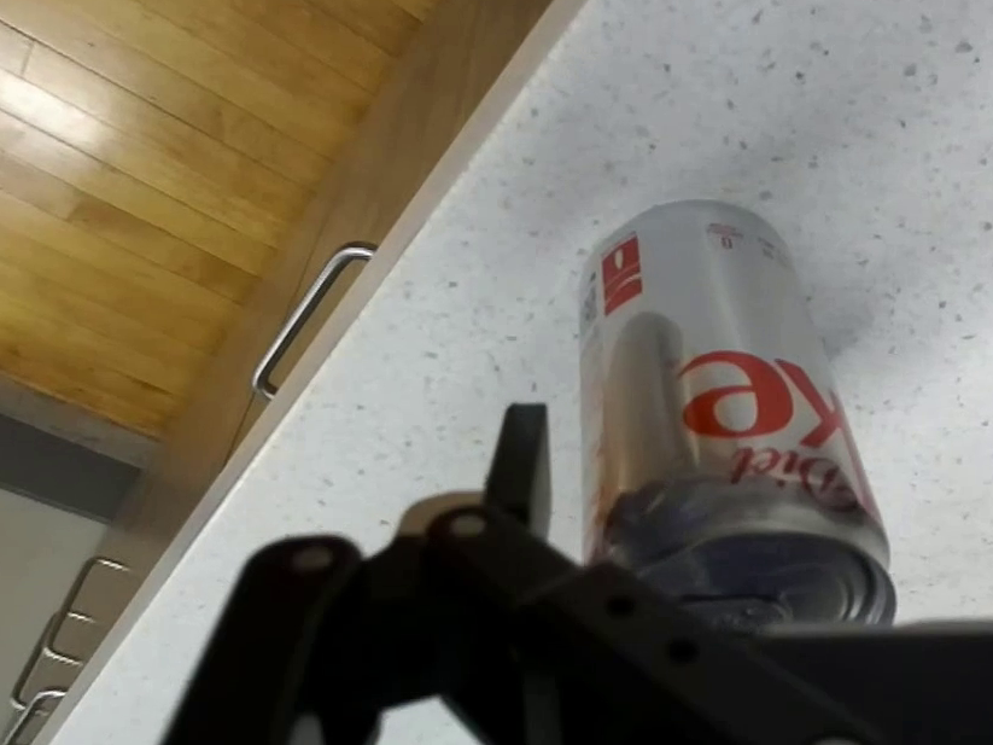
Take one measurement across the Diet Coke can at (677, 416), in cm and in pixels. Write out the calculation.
Actual size ≈ 5.3 cm
Edge pixels: (583, 421), (843, 409)
Size in pixels = √((843 - 583)² + (421 - 409)²) = 260 px
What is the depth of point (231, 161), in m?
1.146
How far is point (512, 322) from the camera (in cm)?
23.9
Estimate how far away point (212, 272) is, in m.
1.256
